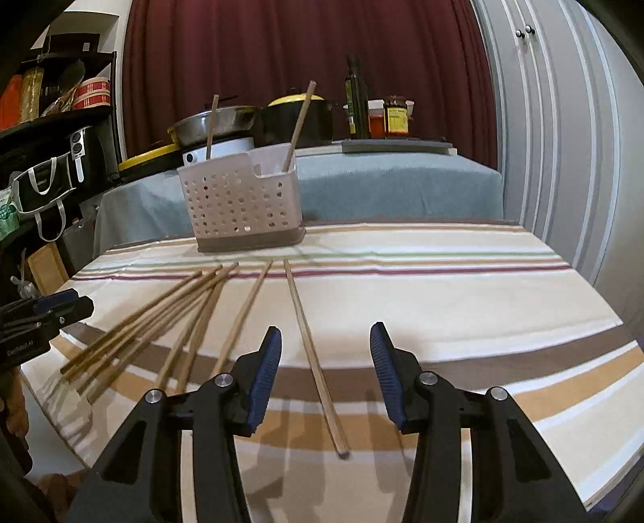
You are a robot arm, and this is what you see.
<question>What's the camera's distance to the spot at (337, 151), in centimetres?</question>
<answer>59.1 centimetres</answer>
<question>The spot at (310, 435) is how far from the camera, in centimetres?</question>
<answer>12.0 centimetres</answer>
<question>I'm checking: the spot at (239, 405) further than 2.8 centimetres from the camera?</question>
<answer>yes</answer>
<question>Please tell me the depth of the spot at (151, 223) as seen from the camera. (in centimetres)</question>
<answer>62.5 centimetres</answer>
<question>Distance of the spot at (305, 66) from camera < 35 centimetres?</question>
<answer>no</answer>
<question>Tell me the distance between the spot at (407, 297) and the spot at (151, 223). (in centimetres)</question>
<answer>76.2 centimetres</answer>
